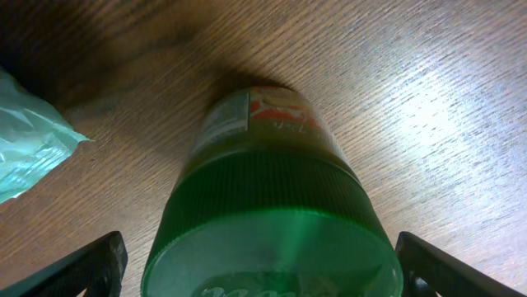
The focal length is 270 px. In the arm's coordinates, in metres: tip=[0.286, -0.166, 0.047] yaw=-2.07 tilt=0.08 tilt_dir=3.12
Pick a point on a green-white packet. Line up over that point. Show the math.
Green-white packet: pixel (39, 139)
Going straight down, the gripper lands at: (257, 161)
Error right in the picture ≈ -0.088 m
Error up in the picture ≈ 0.028 m
Picture right, in the arm's axes = (cos(yaw), sin(yaw)) = (cos(-2.07), sin(-2.07)) = (-0.479, -0.878)
Picture up, in the arm's axes = (-sin(yaw), cos(yaw)) = (0.878, -0.479)
Move = error right * picture right + error up * picture up = -0.088 * (-0.479, -0.878) + 0.028 * (0.878, -0.479) = (0.067, 0.064) m
Target = tip + move = (0.286, -0.166) + (0.067, 0.064) = (0.353, -0.102) m
Length of the move = sqrt(0.067^2 + 0.064^2) = 0.093 m
Lined up before the move (within 0.02 m)? 0.093 >= 0.02, so no
